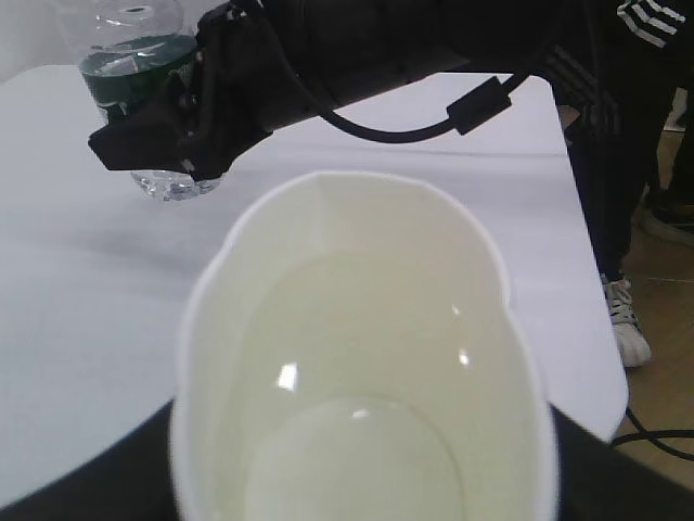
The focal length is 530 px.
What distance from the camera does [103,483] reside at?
6.9 cm

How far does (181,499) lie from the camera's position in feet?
0.224

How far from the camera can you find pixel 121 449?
7.8 cm

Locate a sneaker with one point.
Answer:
(627, 325)

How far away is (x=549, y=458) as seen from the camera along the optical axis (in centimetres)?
7.4

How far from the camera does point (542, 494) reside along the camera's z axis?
66 mm

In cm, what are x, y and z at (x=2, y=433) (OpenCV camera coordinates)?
(-10.7, 5.9, 16.6)

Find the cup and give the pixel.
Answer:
(358,325)

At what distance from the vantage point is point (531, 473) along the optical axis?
71 millimetres

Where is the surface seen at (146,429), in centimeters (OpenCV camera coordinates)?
(-3.2, 2.9, 8.5)

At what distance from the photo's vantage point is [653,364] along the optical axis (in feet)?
3.435

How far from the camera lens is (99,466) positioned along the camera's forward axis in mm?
74
